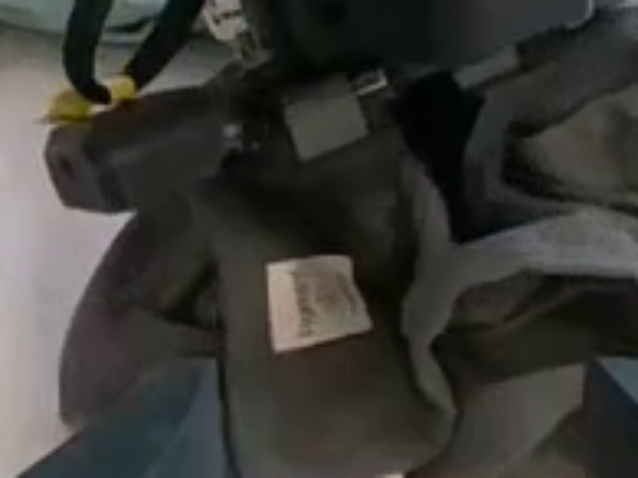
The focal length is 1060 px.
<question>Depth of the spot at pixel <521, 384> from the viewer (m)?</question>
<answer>0.26m.</answer>
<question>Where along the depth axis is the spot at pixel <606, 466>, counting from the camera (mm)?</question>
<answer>The depth is 100mm.</answer>
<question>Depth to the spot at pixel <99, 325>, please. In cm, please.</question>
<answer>About 29cm.</answer>
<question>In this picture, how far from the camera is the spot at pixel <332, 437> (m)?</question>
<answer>0.27m or so.</answer>
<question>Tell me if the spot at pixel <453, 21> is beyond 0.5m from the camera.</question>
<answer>no</answer>
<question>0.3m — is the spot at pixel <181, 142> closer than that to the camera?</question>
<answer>yes</answer>
